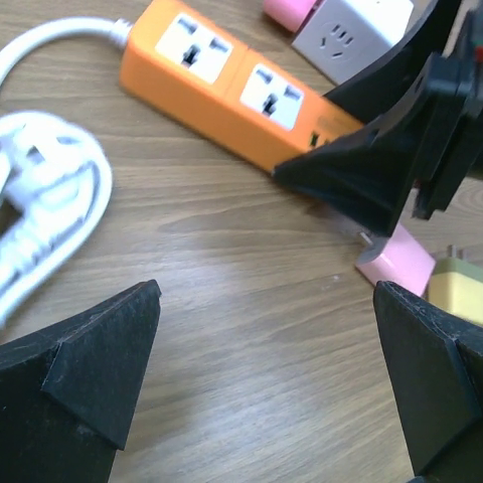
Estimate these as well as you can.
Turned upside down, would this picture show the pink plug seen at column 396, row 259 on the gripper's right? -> No
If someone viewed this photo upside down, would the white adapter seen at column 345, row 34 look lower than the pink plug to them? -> Yes
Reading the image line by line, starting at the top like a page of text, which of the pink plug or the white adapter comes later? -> The pink plug
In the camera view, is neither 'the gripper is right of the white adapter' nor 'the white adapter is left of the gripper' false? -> No
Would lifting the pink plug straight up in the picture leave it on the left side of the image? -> No
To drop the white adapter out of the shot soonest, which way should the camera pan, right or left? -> Left
